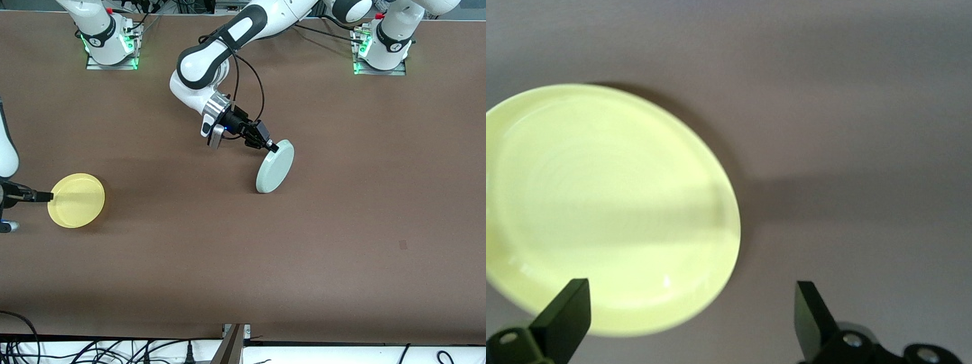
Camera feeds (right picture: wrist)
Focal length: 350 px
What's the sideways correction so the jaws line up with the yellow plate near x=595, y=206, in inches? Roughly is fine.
Left by 3 in

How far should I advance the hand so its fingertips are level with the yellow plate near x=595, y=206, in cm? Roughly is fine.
7 cm

